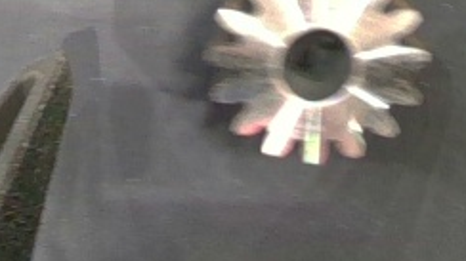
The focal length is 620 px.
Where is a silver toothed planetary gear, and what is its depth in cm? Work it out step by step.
Position in the image: (317, 65)
Edges: (224, 39), (414, 80)
Apparent size = √((414 − 224)² + (80 − 39)²) = 194 px
Physical size ≈ 3.8 cm
Depth = focal length × physical size / apparent size = 620 × 3.8 / 194 = 12.1 cm
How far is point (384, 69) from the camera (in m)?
0.119
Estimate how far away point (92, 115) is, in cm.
15.4
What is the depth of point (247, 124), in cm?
12.5
